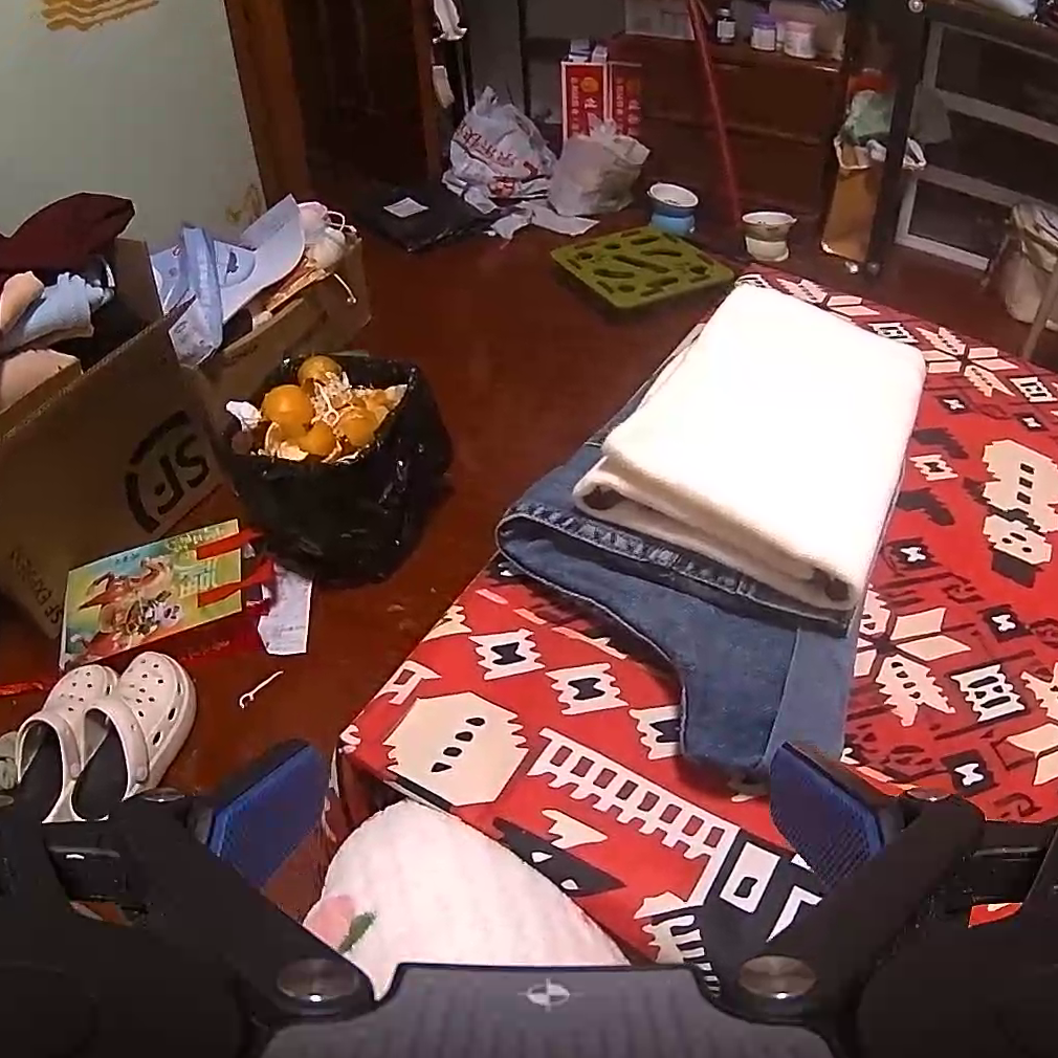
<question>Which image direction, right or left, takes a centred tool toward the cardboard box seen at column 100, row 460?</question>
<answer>left</answer>
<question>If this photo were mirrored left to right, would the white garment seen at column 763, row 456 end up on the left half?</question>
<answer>yes</answer>
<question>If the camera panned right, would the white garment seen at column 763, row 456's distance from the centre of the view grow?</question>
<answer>no</answer>
